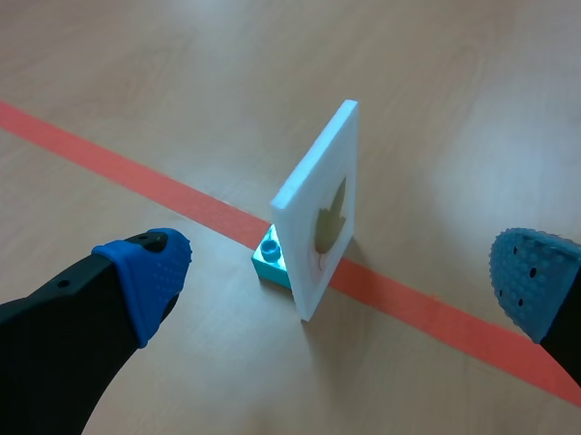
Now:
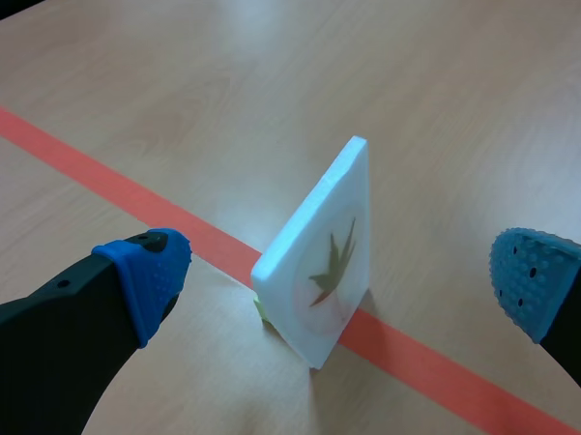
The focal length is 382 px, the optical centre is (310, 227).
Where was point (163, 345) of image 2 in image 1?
hidden
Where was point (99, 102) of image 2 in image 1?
[48, 72]
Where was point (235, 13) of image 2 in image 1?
out of view
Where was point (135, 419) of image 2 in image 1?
hidden
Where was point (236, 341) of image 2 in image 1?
hidden
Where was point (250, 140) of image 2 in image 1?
[193, 101]
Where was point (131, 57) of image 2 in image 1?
[77, 29]
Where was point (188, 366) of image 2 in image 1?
hidden
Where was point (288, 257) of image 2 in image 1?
moved
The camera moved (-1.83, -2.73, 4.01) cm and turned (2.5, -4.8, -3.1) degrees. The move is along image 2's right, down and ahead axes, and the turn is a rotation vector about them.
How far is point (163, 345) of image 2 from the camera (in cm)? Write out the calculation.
Match in image 1: hidden, so can't triangulate
Estimated depth: about 17.1 cm
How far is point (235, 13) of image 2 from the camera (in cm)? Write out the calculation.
Match in image 1: out of view, so can't triangulate
Estimated depth: about 33.8 cm
